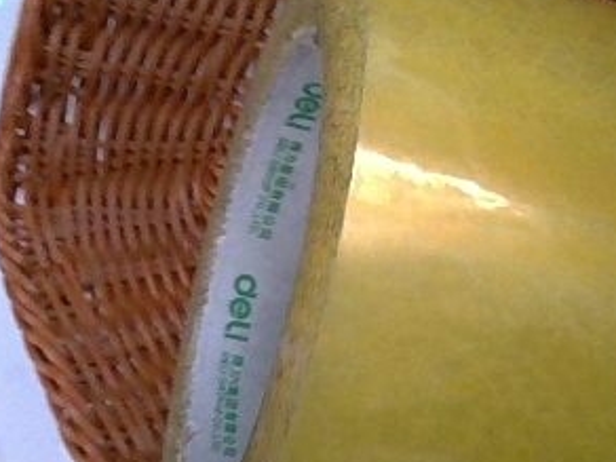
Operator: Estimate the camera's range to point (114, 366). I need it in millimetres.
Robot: About 231 mm
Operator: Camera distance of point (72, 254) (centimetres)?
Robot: About 25.3 cm
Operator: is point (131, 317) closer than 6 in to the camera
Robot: No
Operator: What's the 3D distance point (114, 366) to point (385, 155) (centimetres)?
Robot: About 16.7 cm
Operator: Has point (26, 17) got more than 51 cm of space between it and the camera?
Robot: No
